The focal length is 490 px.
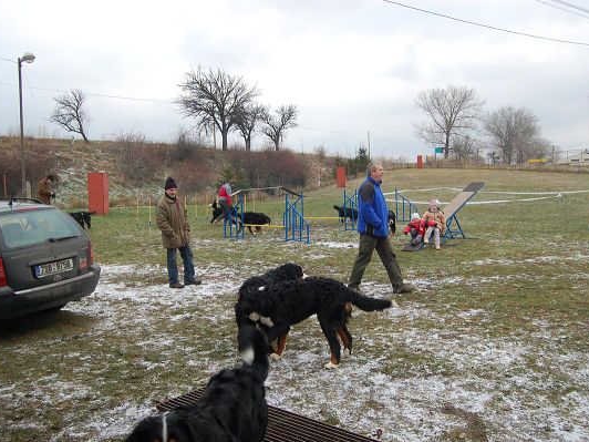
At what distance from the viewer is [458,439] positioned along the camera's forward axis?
10.5 ft

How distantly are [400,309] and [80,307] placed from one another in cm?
430

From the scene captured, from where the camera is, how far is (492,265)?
29.3ft

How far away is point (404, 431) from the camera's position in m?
3.32

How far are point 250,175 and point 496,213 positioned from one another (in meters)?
25.5

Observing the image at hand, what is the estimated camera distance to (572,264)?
884 cm

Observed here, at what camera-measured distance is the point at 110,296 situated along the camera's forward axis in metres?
7.32

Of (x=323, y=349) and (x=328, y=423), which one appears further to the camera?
(x=323, y=349)

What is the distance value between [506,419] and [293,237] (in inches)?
383

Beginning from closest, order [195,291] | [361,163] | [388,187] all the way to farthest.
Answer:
[195,291]
[388,187]
[361,163]

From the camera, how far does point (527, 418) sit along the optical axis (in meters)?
3.46

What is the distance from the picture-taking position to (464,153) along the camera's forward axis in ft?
223

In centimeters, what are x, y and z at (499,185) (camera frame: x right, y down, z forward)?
(1415, -244, 3443)

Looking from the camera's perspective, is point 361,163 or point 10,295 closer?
point 10,295

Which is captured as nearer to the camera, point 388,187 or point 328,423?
point 328,423

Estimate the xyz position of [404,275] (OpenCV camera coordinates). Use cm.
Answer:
(185, 91, 833)

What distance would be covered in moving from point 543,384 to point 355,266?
10.7 ft

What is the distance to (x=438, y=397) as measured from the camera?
3815 millimetres

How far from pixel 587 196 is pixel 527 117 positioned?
48689 mm

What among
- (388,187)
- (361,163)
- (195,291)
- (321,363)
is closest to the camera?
(321,363)

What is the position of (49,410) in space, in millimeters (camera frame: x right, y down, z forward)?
(-1870, 1443, 3712)

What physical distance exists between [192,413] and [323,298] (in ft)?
8.26

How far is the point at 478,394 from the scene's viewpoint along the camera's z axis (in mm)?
3831
